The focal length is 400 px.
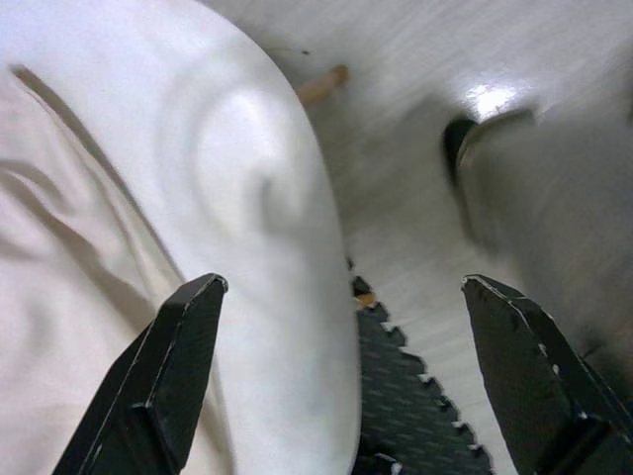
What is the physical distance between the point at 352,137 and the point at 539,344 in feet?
1.823

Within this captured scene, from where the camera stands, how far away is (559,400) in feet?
0.229

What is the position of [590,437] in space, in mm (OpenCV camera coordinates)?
(45, 33, 66)

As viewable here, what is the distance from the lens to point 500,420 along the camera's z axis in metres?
0.090

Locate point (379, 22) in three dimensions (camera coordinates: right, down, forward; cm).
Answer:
(8.3, -29.6, 55.6)

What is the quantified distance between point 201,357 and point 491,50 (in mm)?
583

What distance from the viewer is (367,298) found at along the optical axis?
2.369 ft

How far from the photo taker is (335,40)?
0.573 meters

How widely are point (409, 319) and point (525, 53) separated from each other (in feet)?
1.415

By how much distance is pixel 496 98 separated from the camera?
1.837 ft

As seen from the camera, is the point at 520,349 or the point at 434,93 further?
the point at 434,93

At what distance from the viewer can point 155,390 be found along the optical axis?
0.070m

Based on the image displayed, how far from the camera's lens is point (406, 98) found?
1.896 feet

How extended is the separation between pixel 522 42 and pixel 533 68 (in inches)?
1.47

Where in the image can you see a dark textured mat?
(405, 397)

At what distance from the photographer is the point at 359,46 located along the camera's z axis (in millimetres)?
569

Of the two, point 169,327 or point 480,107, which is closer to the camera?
point 169,327
